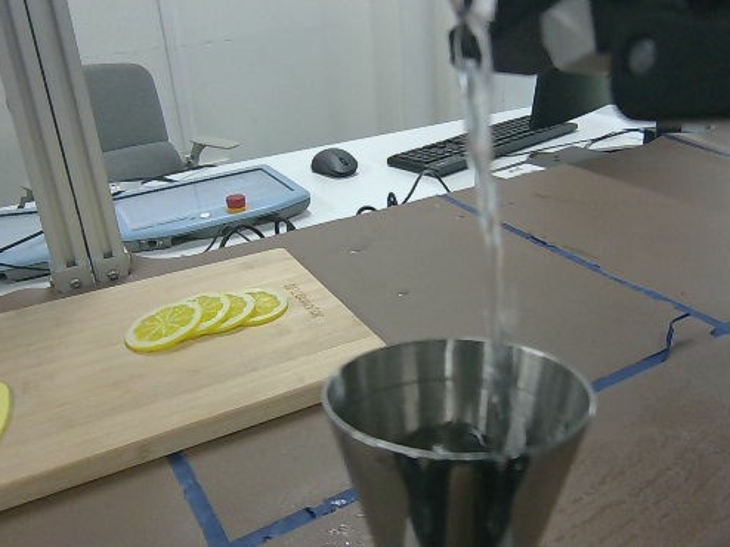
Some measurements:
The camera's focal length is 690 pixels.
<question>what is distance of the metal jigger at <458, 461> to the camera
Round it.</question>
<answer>About 10 cm</answer>
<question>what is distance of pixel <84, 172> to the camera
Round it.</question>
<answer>About 61 cm</answer>
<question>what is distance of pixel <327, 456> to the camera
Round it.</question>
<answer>About 42 cm</answer>
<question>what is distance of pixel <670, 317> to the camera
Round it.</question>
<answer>About 54 cm</answer>
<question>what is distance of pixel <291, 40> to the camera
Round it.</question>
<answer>About 264 cm</answer>
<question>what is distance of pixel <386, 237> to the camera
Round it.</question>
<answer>About 73 cm</answer>
